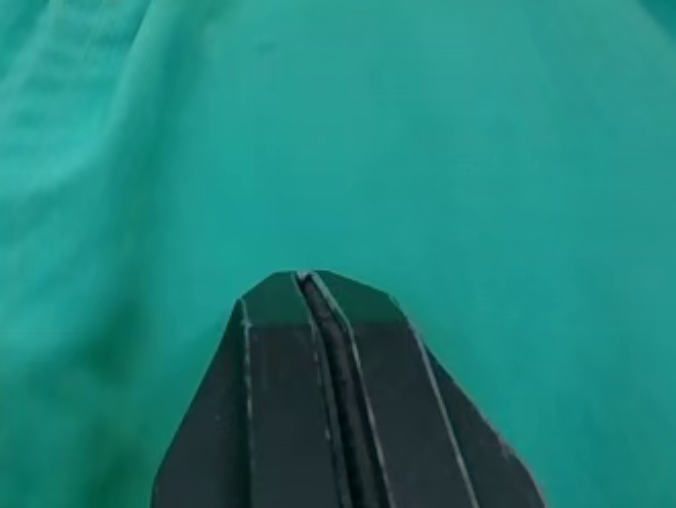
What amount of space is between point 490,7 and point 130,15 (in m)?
0.06

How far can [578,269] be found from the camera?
0.324 feet

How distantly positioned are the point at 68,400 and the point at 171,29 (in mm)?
65

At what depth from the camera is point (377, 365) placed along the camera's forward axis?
71 millimetres

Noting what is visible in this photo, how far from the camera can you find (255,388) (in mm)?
66

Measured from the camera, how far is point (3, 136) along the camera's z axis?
0.11 metres

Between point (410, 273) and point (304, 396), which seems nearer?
point (304, 396)

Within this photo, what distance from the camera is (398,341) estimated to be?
0.241 feet

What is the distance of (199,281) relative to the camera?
0.315ft

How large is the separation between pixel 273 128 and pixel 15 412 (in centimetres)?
5.5

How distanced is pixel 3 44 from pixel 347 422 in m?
0.11

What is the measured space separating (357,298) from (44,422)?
0.110 feet

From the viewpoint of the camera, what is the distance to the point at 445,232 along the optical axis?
104 millimetres

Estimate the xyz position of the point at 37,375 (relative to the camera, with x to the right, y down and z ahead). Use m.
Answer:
(-0.031, 0.013, 0.080)

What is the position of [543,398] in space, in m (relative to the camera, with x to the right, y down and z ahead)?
(0.021, 0.015, 0.090)

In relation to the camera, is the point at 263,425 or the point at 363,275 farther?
the point at 363,275

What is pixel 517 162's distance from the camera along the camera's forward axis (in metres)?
0.11

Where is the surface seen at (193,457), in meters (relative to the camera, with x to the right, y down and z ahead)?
(-0.011, 0.016, 0.062)

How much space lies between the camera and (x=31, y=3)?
142 mm

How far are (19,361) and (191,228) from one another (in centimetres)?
2.9
